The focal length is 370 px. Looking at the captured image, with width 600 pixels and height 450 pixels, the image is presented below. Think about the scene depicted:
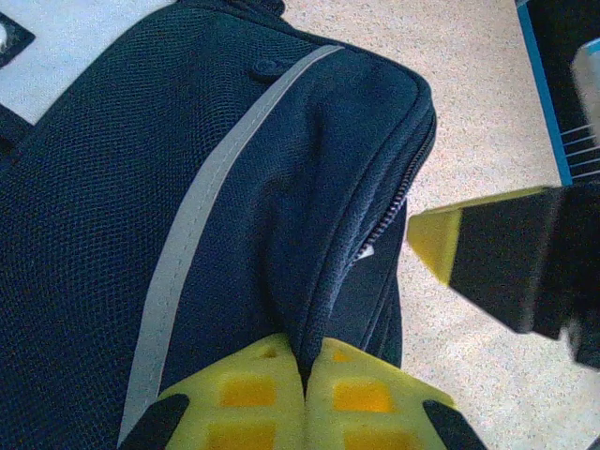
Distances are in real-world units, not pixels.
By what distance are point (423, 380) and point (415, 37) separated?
15.26 inches

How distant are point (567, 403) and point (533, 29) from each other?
0.578 m

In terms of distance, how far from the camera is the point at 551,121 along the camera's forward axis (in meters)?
0.585

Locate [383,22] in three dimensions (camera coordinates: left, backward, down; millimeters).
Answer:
(-96, -413, -230)

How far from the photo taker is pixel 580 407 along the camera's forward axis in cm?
49.1

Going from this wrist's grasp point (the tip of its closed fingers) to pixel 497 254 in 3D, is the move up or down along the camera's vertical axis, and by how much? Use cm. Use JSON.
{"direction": "up", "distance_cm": 2.2}

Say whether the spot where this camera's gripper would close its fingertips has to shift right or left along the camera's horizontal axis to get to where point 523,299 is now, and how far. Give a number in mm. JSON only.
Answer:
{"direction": "right", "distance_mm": 88}

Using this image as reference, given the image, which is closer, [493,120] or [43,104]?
[43,104]

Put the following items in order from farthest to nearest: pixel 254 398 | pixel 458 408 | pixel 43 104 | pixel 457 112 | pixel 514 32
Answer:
pixel 514 32 → pixel 457 112 → pixel 458 408 → pixel 43 104 → pixel 254 398

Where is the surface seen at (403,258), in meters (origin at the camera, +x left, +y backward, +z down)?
(-0.106, -0.372, 0.034)

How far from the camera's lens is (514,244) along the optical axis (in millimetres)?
145

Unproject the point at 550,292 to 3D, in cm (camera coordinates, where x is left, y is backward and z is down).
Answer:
(-10.0, -14.3, 2.7)

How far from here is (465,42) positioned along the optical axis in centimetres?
48.8

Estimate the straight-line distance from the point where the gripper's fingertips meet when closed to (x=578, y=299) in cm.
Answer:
11.8

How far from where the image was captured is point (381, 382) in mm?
69

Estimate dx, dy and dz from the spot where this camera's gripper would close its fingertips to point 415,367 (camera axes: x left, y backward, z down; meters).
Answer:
(-0.113, -0.265, 0.107)

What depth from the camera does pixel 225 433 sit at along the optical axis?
2.31 inches

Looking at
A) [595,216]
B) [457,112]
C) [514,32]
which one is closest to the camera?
[595,216]

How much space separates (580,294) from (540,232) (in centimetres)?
3.0

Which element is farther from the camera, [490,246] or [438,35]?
[438,35]

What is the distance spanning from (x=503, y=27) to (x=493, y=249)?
1.808ft

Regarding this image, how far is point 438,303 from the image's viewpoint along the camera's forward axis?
38.7cm

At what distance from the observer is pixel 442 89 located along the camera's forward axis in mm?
448

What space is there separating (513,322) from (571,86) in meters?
0.609

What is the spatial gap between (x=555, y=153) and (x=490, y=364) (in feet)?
1.205

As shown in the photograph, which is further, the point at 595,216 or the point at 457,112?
the point at 457,112

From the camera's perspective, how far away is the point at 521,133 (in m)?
0.523
